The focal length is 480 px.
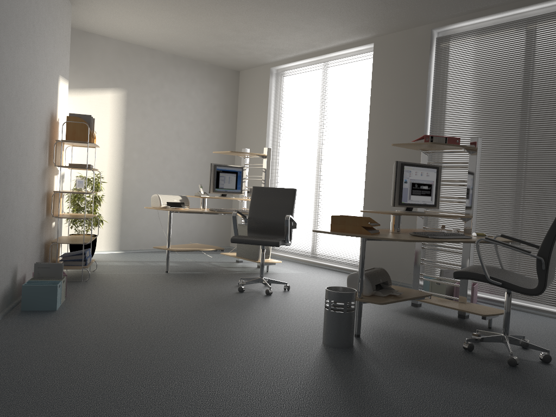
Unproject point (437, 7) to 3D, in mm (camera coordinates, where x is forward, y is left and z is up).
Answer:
(4953, -1639, 2069)

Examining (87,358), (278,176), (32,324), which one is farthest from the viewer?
(278,176)

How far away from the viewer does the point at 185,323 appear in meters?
3.52

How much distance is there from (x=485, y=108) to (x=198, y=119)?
4338 mm

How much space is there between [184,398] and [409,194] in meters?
2.53

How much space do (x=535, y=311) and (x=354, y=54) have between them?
3.84 meters

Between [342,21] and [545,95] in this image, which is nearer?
[545,95]

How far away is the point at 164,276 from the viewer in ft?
17.4

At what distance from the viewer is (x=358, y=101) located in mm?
6296

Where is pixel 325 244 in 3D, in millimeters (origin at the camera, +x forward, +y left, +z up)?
(6638, -655, -490)

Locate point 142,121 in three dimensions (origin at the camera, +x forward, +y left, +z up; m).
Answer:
(7.03, 1.98, 1.27)

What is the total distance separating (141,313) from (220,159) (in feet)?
14.9

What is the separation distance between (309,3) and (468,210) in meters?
2.69

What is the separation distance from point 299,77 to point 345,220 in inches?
164

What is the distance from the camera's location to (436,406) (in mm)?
2340

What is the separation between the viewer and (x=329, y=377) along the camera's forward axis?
263cm

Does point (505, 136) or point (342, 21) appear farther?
point (342, 21)

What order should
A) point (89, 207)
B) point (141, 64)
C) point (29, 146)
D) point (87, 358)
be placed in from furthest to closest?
1. point (141, 64)
2. point (89, 207)
3. point (29, 146)
4. point (87, 358)

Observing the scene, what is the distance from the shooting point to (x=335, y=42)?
629 centimetres

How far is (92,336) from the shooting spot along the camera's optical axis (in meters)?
3.09

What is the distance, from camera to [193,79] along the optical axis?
7.54 meters

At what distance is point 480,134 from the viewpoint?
5.03 m

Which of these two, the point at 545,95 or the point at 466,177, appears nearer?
the point at 545,95
